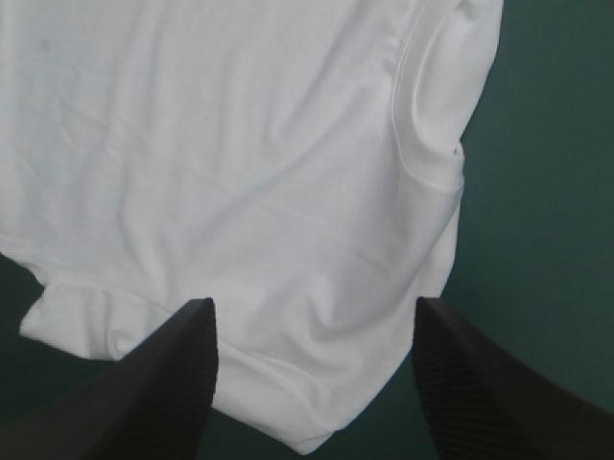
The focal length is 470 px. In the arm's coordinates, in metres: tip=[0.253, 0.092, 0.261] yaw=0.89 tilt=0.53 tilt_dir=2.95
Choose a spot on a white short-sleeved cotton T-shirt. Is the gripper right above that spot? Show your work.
White short-sleeved cotton T-shirt: pixel (256, 157)
Spot straight below the gripper: (383, 287)
Gap right in the picture ≈ -0.087 m
Gap up in the picture ≈ 0.085 m
Picture right, in the arm's axes = (cos(yaw), sin(yaw)) = (cos(0.89), sin(0.89)) = (0.629, 0.777)
Picture up, in the arm's axes = (-sin(yaw), cos(yaw)) = (-0.777, 0.629)
Move = gap right × picture right + gap up × picture up = -0.087 × (0.629, 0.777) + 0.085 × (-0.777, 0.629) = (-0.121, -0.014) m
New position = tip + move = (0.253, 0.092) + (-0.121, -0.014) = (0.132, 0.078) m
Length of the move = √((-0.121)² + (-0.014)²) = 0.122 m
Lined up (within 0.02 m)? 0.122 ≥ 0.02, so no
